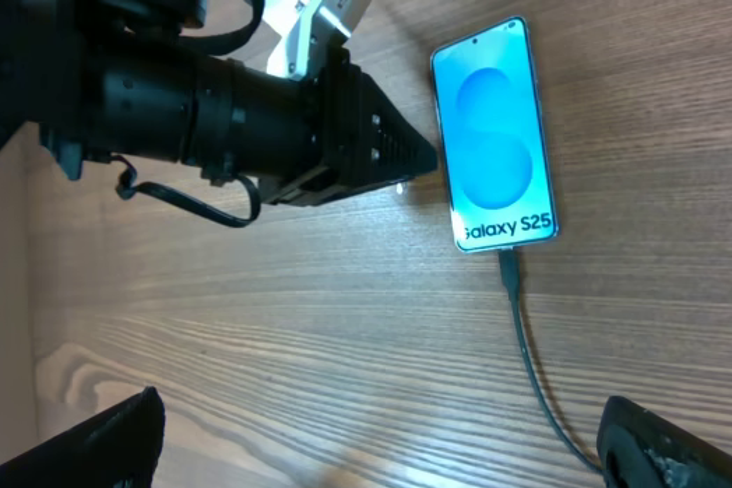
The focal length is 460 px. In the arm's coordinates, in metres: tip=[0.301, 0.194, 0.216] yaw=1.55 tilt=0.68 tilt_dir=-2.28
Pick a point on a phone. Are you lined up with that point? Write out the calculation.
Phone: pixel (484, 65)
Spot straight below the gripper: (574, 300)
Offset right in the picture ≈ -0.057 m
Offset up in the picture ≈ 0.157 m
Picture right, in the arm's axes = (cos(yaw), sin(yaw)) = (cos(1.55), sin(1.55)) = (0.021, 1.000)
Picture up, in the arm's axes = (-sin(yaw), cos(yaw)) = (-1.000, 0.021)
Move = offset right × picture right + offset up × picture up = -0.057 × (0.021, 1.000) + 0.157 × (-1.000, 0.021) = (-0.158, -0.054) m
Goal = tip + move = (0.301, 0.194) + (-0.158, -0.054) = (0.143, 0.140) m
Distance to move = √((-0.158)² + (-0.054)²) = 0.167 m
Lined up (within 0.02 m)? 0.167 ≥ 0.02, so no
